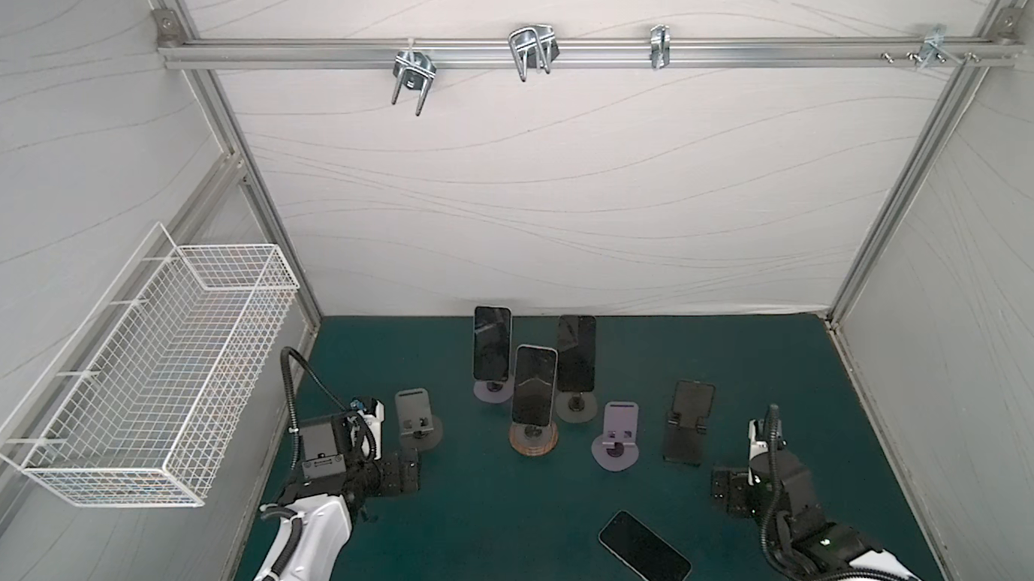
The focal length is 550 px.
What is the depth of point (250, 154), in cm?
96.8
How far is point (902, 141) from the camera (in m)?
0.970
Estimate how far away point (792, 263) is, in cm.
118.0
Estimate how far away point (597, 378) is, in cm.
102.6
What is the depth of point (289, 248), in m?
1.115
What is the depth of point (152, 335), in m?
0.730
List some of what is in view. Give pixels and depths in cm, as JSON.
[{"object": "silver-edged phone", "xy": [658, 563], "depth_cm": 89.4}, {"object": "metal U-bolt clamp", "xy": [414, 68], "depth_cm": 81.6}, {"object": "aluminium crossbar", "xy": [175, 53], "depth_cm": 79.2}, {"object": "grey phone stand", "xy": [420, 429], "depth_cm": 99.5}, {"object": "back right dark phone", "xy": [577, 339], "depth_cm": 100.8}, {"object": "wooden base phone stand", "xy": [531, 440], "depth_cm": 103.8}]
